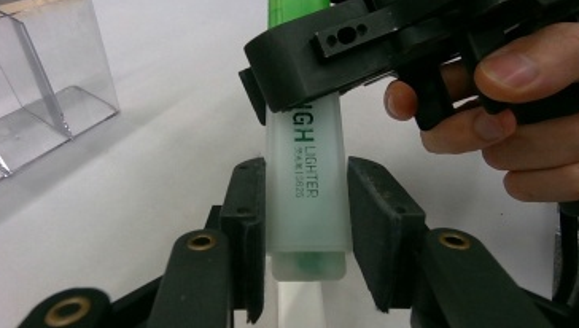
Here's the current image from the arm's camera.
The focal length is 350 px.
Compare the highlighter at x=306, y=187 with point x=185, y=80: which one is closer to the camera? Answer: Looking at the highlighter at x=306, y=187 and point x=185, y=80, the camera sits closer to the highlighter at x=306, y=187.
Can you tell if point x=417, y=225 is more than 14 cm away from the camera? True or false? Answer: False
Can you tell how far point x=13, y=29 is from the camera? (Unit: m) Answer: The distance between the lens and point x=13, y=29 is 0.168 m.
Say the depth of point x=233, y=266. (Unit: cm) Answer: Along the camera's viewing axis, point x=233, y=266 is 7.3 cm out.
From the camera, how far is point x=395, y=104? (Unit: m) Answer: In this image, the depth of point x=395, y=104 is roughly 0.159 m.
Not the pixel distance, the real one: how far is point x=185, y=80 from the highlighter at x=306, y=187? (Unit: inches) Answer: Straight-line distance, point x=185, y=80 to the highlighter at x=306, y=187: 9.6 in.
